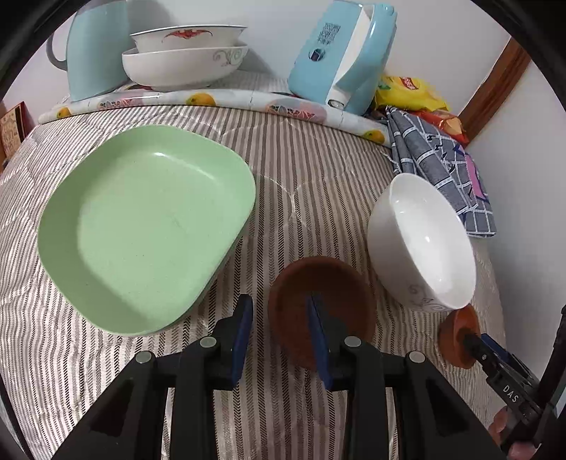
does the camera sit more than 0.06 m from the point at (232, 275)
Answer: Yep.
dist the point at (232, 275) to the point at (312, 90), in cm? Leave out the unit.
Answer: 28.9
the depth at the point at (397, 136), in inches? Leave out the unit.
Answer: 9.7
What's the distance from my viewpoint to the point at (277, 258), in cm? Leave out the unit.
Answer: 15.9
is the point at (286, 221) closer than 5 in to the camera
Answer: Nope.
